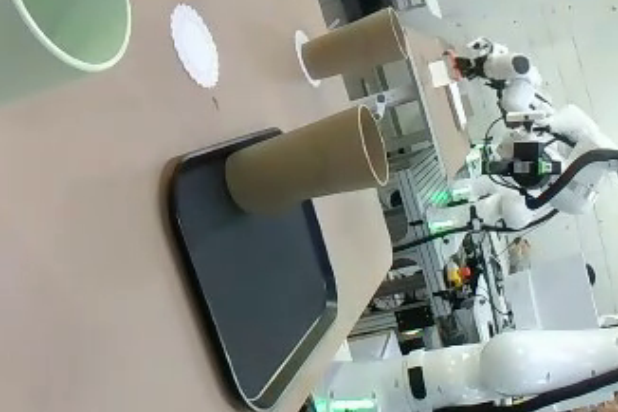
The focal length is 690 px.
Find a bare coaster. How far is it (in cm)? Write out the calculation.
Pixel: (196, 44)
Opposite edges: (177, 4), (213, 88)
Size in the image = √((213 - 177)² + (88 - 4)²) = 91 px
Actual size ≈ 10.1 cm
Depth = focal length × actual size / size in the image = 690 × 10.1 / 91 = 76.6 cm
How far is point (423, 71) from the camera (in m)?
2.497
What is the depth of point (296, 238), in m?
0.866
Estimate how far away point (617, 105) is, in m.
4.531
